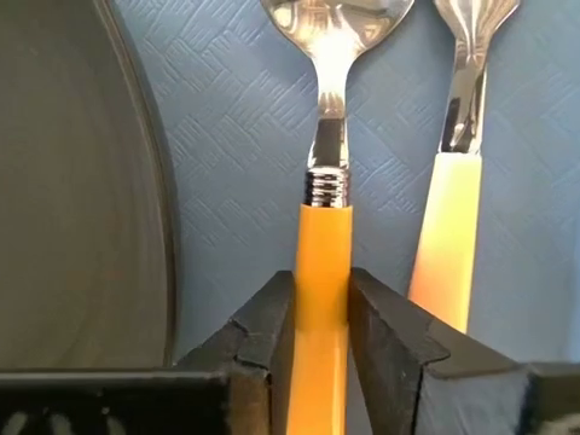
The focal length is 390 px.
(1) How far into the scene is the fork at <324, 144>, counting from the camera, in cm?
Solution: Its depth is about 10.4 centimetres.
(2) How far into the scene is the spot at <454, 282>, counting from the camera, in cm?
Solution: Its depth is about 10.5 centimetres.
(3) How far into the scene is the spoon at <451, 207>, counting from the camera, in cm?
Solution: Its depth is about 10.3 centimetres.
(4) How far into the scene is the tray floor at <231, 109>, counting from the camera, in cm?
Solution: Its depth is about 11.5 centimetres.
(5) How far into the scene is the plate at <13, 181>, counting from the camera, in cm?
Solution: Its depth is about 13.7 centimetres.
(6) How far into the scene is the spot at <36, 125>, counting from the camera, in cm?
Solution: Its depth is about 12.9 centimetres.
